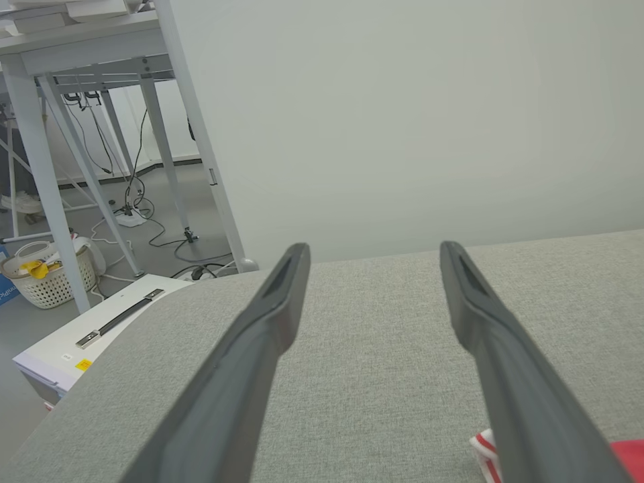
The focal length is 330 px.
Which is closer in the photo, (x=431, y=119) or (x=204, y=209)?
(x=431, y=119)

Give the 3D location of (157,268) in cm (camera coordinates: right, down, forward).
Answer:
(-58.7, 9.6, 125.2)

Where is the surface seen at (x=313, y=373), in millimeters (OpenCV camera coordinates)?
(-6, 109, 276)

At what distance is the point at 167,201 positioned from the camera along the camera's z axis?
1.976 meters

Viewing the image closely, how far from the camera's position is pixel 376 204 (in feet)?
2.030

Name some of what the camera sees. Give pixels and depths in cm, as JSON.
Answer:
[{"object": "basket", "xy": [47, 272], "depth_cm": 106.3}]

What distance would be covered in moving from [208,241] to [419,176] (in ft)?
3.406

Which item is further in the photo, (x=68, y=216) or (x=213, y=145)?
(x=68, y=216)

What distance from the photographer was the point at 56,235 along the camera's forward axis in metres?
0.880

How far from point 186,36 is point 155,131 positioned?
85.6cm

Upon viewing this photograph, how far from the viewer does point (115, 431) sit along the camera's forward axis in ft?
0.896

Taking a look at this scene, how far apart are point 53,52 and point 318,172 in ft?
2.003

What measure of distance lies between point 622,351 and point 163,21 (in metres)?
0.715

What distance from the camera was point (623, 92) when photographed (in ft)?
1.482

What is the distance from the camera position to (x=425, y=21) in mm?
461

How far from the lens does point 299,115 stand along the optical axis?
0.562 m

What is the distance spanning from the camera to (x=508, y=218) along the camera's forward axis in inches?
23.11

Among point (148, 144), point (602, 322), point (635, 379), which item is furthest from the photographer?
point (148, 144)
